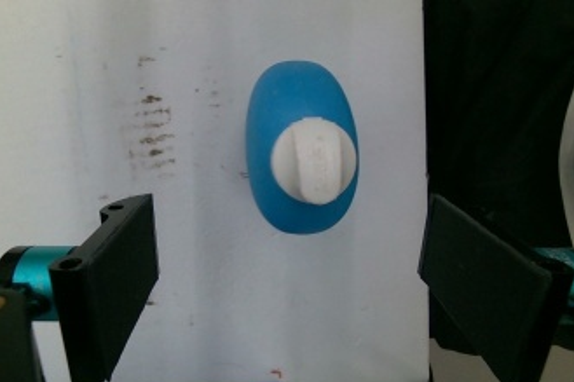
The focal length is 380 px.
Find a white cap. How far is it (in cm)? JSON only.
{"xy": [314, 152], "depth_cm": 13.8}
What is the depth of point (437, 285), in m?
0.098
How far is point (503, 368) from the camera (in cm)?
7.4
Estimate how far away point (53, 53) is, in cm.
32.0
